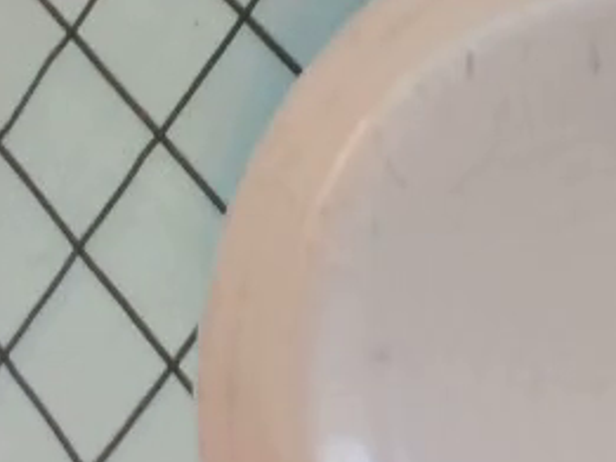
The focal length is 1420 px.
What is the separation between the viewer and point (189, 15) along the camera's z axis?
1.270ft

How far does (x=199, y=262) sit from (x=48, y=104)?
0.237 ft

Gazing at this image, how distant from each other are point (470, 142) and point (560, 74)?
27mm

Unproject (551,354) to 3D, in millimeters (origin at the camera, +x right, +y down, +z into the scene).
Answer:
(53, 27, 309)

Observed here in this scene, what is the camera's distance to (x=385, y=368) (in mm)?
332

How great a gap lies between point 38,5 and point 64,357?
101mm

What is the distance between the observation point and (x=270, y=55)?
1.213 ft

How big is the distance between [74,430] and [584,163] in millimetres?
173

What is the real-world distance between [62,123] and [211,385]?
11.2 centimetres

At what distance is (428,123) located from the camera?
1.062ft

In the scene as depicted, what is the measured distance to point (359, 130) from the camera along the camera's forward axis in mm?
330

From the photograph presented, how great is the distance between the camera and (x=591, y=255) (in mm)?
304

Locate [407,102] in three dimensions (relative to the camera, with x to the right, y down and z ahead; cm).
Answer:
(2.3, -2.9, 32.5)

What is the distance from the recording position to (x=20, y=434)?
16.31 inches

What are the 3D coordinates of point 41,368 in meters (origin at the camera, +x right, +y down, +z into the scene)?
(-0.075, 0.039, 0.412)

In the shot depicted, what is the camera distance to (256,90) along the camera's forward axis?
37.2 cm

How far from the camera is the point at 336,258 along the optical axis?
33.6 cm
